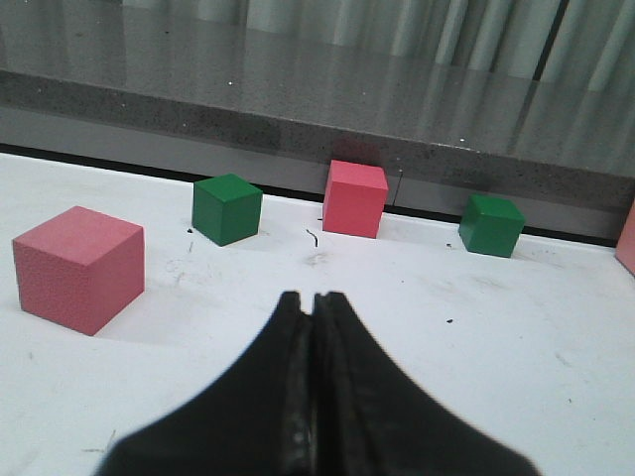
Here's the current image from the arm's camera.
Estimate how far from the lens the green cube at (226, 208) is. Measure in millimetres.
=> 445
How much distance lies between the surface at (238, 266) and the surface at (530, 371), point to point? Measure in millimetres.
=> 255
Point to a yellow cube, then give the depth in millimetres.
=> Not in this picture
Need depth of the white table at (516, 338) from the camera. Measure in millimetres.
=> 413
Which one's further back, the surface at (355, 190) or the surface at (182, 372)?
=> surface at (355, 190)
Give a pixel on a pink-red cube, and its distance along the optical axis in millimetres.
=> (80, 266), 311mm
